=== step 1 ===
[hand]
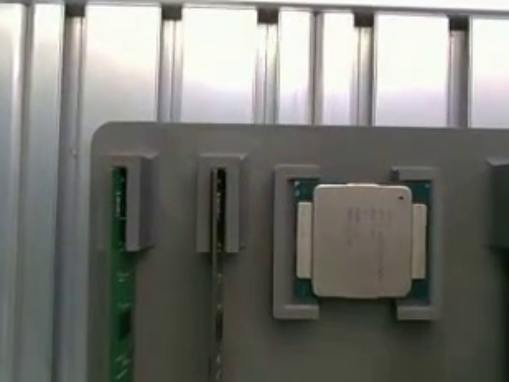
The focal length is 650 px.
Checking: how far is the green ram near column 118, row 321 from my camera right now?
Maybe 9.4 inches.
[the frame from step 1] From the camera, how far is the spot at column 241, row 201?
The spot at column 241, row 201 sits about 9.6 inches away.
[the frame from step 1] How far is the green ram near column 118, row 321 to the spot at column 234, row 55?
Around 4.5 inches.
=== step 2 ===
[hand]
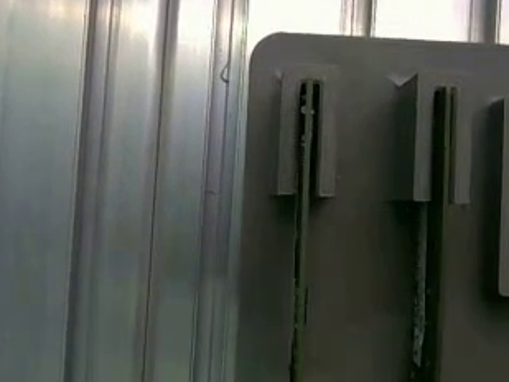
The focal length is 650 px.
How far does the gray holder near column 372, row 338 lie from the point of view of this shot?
About 7.6 inches from the camera.
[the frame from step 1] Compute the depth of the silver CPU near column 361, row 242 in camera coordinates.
It's roughly 9.6 inches from the lens.
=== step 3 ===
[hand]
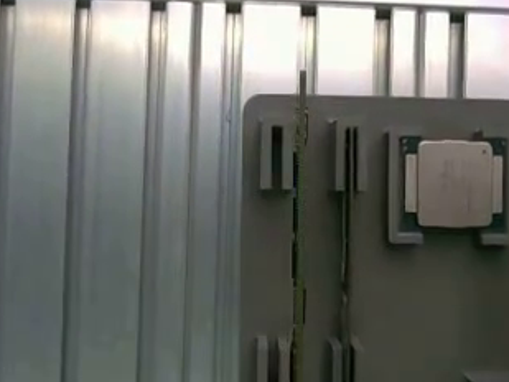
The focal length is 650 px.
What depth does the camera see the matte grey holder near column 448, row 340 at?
It's 13.1 inches away.
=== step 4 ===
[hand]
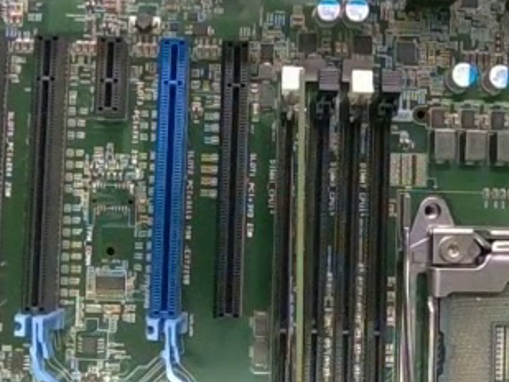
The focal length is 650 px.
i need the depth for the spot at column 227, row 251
Looks like 8.4 inches.
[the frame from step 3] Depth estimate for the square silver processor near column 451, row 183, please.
Somewhere near 12.7 inches.
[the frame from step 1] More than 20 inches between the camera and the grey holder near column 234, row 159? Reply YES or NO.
NO.
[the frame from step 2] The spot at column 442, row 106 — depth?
Maybe 6.8 inches.
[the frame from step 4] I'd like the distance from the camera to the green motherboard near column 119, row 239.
About 8.4 inches from the camera.
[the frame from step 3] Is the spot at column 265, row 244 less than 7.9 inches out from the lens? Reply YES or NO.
NO.
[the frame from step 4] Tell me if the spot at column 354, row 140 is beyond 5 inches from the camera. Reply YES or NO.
YES.
